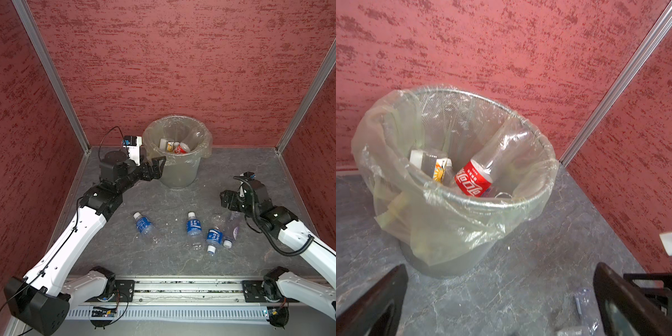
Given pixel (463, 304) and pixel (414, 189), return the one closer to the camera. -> Going with pixel (414, 189).
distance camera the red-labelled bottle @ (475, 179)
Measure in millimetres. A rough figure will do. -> The red-labelled bottle @ (475, 179) sits about 348 millimetres away.
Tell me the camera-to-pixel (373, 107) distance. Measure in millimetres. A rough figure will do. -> I'd estimate 233 millimetres.
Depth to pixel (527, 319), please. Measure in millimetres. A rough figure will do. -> Roughly 407 millimetres from the viewpoint.
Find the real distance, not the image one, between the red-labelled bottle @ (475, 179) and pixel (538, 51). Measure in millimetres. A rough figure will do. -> approx 361 millimetres
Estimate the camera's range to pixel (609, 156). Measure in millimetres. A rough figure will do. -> Somewhere near 784 millimetres.
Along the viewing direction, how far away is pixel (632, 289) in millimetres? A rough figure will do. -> Estimated at 75 millimetres.
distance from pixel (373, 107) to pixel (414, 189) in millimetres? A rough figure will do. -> Just about 129 millimetres.
